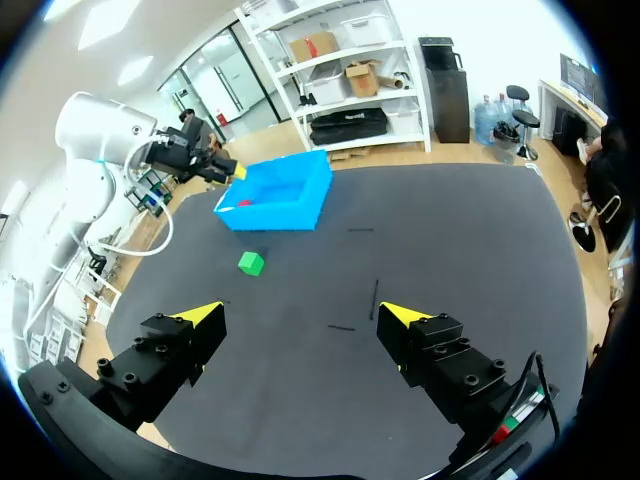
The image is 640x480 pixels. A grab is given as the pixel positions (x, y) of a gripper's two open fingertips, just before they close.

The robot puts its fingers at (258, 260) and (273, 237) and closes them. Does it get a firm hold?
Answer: No

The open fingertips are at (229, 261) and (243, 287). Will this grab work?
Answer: No

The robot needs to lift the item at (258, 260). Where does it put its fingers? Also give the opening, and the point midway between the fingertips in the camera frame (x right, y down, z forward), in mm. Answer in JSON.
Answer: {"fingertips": [[247, 281], [264, 253]], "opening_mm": 63, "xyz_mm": [-94, 61, 367]}

